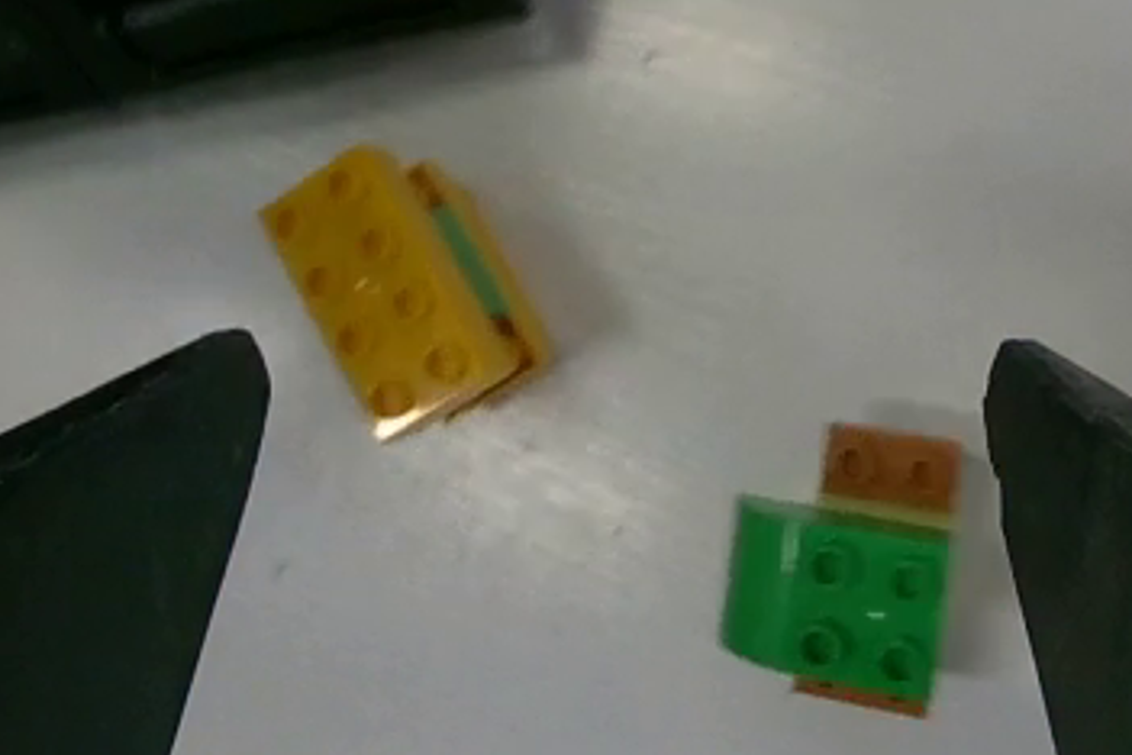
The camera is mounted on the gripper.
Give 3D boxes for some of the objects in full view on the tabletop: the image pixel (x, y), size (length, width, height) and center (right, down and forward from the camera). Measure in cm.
- yellow toy brick: [395, 269]; [6.4, 3.5, 6.0]; [-3.4, -2.2, 32.4] cm

